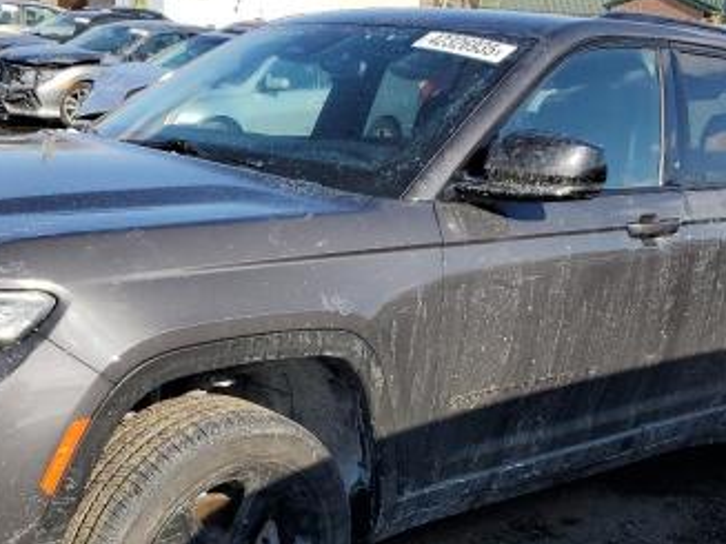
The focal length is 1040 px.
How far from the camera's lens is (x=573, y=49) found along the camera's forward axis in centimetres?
333

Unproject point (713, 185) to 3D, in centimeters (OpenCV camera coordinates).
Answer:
(124, -30, 380)

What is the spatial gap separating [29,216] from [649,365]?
2184 mm

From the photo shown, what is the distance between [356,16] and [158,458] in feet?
6.69

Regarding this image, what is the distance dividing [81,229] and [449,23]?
1712mm

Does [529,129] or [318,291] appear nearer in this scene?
[318,291]

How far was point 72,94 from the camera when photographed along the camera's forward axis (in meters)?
13.8

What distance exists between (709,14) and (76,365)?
141ft

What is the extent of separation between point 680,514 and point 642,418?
84 centimetres

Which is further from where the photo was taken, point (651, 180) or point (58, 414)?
point (651, 180)

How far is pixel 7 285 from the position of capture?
2062mm

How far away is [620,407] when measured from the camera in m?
3.55

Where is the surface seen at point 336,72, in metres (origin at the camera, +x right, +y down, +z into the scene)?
(-0.09, -0.64, 3.44)

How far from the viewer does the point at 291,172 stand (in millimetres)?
3012

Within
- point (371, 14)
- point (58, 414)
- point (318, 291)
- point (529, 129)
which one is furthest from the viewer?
point (371, 14)

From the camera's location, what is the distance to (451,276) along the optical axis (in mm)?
2847

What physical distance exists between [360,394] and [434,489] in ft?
1.51

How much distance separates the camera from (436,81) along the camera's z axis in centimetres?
320

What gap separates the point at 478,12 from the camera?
12.0 feet

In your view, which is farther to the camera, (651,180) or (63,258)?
(651,180)

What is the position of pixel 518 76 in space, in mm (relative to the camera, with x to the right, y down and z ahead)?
(449, -564, 3132)

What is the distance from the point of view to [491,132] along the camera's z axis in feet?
9.87

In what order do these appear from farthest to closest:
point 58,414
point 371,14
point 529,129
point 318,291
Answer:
point 371,14, point 529,129, point 318,291, point 58,414
